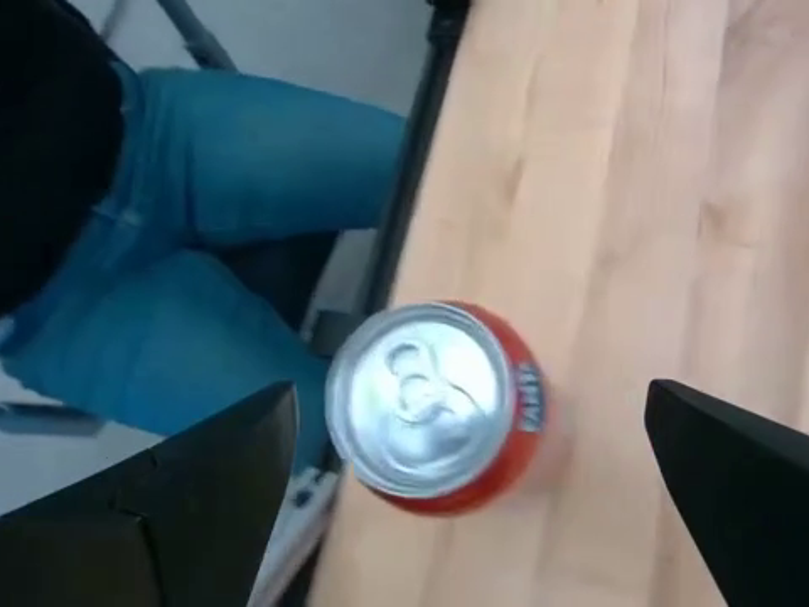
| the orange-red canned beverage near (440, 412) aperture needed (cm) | 6.0 |
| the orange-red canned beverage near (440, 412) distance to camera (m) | 0.145 |
